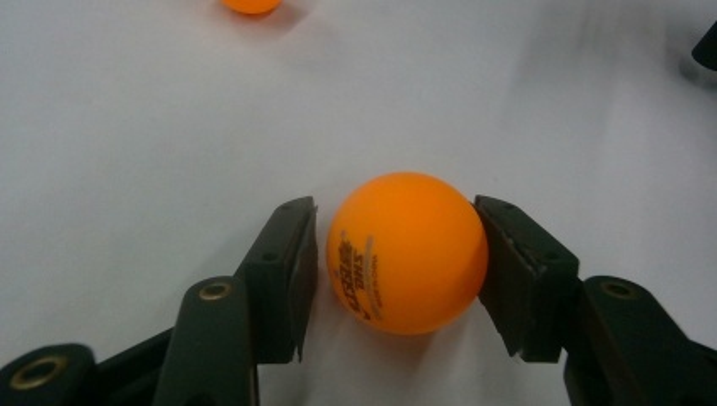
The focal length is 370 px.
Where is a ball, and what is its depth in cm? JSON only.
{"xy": [406, 244], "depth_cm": 6.5}
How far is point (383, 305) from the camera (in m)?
0.067
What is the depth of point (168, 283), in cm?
10.0
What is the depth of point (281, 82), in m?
0.150
